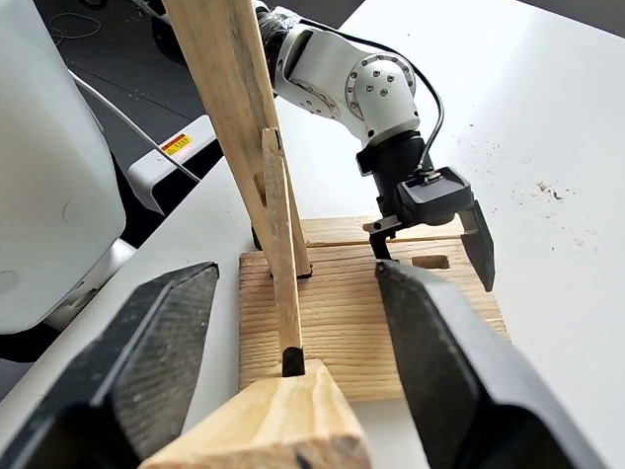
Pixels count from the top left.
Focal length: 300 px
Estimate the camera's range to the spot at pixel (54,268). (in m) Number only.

0.222

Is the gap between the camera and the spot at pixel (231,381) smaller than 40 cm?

Yes

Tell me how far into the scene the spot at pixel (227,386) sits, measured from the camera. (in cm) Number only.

25.0

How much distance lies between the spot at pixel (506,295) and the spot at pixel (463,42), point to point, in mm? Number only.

450

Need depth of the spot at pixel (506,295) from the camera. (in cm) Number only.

30.2

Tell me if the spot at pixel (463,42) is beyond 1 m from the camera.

No

